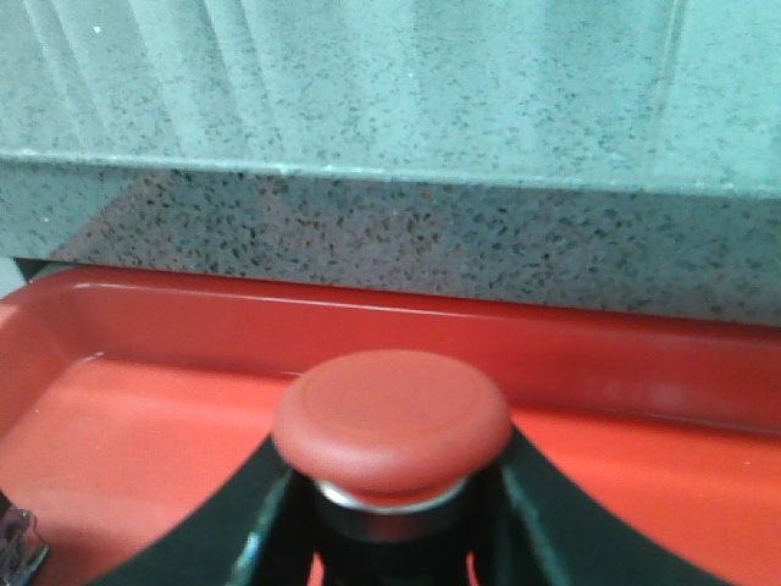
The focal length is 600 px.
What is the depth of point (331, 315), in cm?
20.0
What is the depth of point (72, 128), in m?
0.190
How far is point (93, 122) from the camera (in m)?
0.194
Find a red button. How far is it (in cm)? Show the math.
Location: (383, 424)
Endpoints: (273, 427), (510, 427)
Size in pixels = 510 - 273 = 237 px
Real size ≈ 3.5 cm
Depth = focal length * real size / size in pixels = 600 * 3.5 / 237 = 8.9 cm
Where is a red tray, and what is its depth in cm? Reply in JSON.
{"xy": [144, 379], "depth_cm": 23.0}
